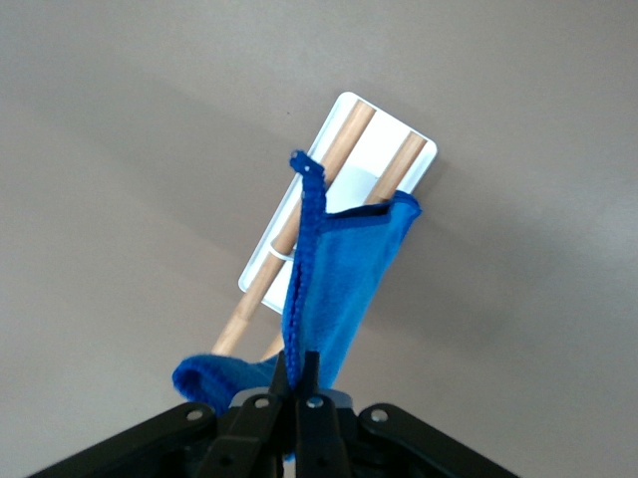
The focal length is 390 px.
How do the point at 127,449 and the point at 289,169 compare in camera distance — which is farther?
the point at 289,169

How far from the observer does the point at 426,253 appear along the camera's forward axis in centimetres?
40.1

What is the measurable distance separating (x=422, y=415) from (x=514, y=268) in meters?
0.206

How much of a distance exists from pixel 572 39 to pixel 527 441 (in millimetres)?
422

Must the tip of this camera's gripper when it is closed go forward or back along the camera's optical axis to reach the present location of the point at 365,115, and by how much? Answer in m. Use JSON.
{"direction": "forward", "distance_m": 0.079}

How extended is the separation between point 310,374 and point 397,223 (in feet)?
0.406

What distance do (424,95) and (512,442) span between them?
1.319 feet

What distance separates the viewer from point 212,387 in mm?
151

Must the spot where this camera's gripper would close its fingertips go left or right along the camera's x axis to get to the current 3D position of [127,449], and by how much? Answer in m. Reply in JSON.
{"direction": "left", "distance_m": 0.038}

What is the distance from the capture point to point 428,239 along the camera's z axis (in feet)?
1.302

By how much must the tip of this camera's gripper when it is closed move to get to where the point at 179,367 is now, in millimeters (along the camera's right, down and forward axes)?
(-51, -8, 2)

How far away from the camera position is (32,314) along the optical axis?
1.673 feet

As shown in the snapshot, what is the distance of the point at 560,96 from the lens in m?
0.342

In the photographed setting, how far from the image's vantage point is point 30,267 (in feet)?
1.606

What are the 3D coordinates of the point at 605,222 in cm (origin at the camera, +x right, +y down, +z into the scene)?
(27.0, -2.0, 36.5)

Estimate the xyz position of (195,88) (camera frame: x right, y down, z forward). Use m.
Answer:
(-0.129, -0.159, 0.393)

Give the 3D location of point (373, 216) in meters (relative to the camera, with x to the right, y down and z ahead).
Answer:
(0.031, -0.016, 0.231)

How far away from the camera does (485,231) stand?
0.385 metres

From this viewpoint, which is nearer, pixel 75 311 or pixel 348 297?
pixel 348 297

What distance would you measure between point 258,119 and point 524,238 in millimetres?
292

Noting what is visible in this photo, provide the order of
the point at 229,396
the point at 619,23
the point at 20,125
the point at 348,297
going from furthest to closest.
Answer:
the point at 20,125, the point at 619,23, the point at 348,297, the point at 229,396

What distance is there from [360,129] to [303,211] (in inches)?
5.00

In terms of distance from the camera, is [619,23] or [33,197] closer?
[619,23]

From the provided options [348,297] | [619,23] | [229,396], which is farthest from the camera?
[619,23]

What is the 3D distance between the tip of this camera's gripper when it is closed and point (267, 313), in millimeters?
294

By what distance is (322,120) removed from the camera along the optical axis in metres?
0.382

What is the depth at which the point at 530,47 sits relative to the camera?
335mm
